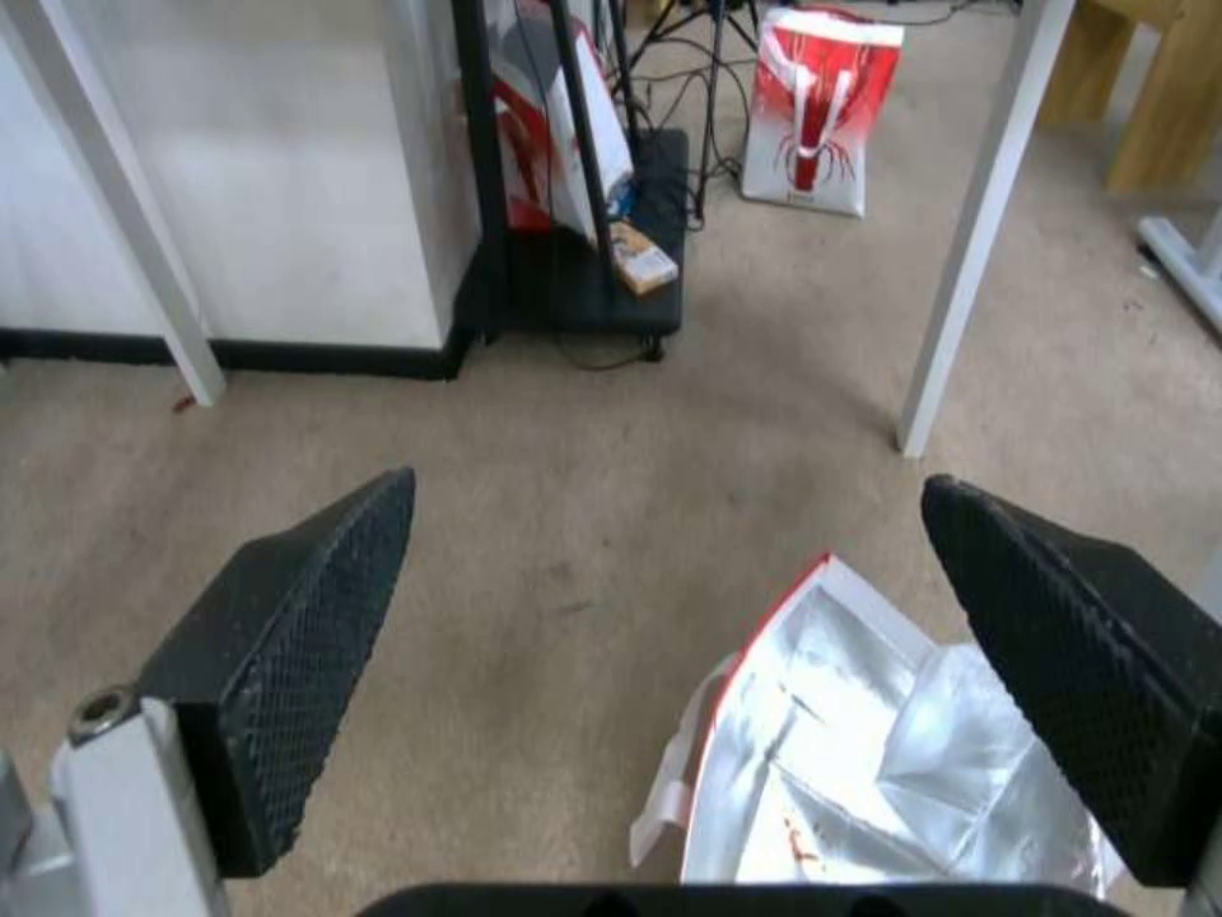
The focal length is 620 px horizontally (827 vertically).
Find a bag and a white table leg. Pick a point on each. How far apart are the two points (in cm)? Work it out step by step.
Bag: pixel (825, 68), depth ≈ 132.8 cm
White table leg: pixel (943, 339), depth ≈ 87.4 cm
Gap across the image ≈ 51.4 cm
Depth gap = 132.8 − 87.4 = 45.4 cm
Distance = √(gap across the image² + depth gap²) = √(51.4² + 45.4²) = 68.6 cm
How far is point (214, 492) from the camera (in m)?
0.983
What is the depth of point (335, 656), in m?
0.084
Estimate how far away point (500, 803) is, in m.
0.690
